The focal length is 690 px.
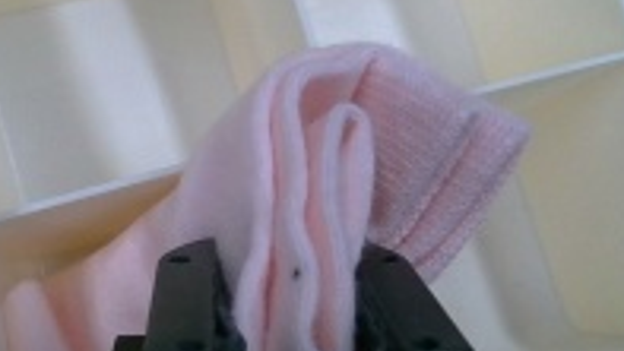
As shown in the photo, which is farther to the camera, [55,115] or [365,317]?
[55,115]

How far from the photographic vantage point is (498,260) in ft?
0.58

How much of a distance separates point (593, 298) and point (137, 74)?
0.12 metres

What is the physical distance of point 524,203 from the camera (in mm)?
181

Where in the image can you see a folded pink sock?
[312,235]

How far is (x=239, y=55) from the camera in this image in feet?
0.53

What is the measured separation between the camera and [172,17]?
0.550 feet

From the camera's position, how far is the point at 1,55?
154mm

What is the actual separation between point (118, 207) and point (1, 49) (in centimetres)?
7.7

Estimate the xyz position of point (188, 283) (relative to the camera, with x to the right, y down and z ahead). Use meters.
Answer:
(-0.015, 0.013, 0.083)

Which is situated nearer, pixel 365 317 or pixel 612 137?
pixel 365 317

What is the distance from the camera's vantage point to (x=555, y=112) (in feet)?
0.54

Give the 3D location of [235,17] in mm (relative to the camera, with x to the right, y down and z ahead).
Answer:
(-17, -35, 157)

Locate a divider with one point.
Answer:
(26,207)

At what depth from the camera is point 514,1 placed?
17.2 cm

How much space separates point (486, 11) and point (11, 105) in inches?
4.61

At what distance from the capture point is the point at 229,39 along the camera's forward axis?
16.6cm

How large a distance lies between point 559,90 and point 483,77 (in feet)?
0.12
